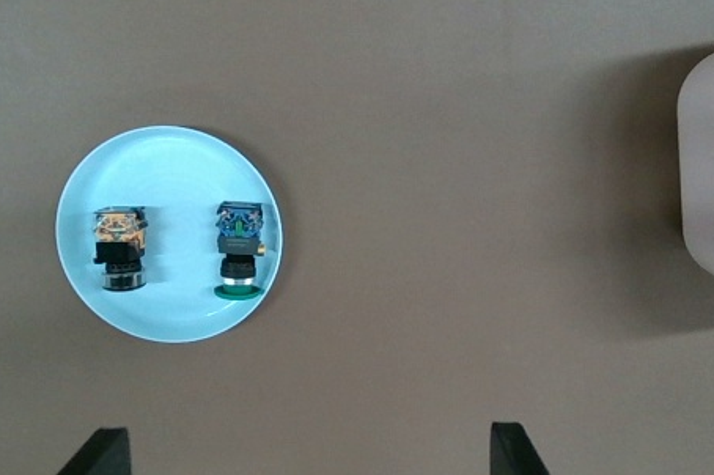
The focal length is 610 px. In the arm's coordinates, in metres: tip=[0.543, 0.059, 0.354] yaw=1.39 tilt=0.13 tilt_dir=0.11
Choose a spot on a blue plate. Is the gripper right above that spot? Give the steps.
Blue plate: pixel (178, 172)
Going straight down, the gripper lands at: (324, 190)
Error right in the picture: about -0.121 m
Error up in the picture: about 0.018 m
Picture right, in the arm's axes = (cos(yaw), sin(yaw)) = (cos(1.39), sin(1.39)) = (0.180, 0.984)
Picture up, in the arm's axes = (-sin(yaw), cos(yaw)) = (-0.984, 0.180)
Move = error right * picture right + error up * picture up = -0.121 * (0.180, 0.984) + 0.018 * (-0.984, 0.180) = (-0.039, -0.116) m
Goal = tip + move = (0.543, 0.059) + (-0.039, -0.116) = (0.504, -0.057) m
Length of the move = sqrt((-0.039)^2 + (-0.116)^2) = 0.122 m
Lined up (within 0.02 m)? 0.122 >= 0.02, so no
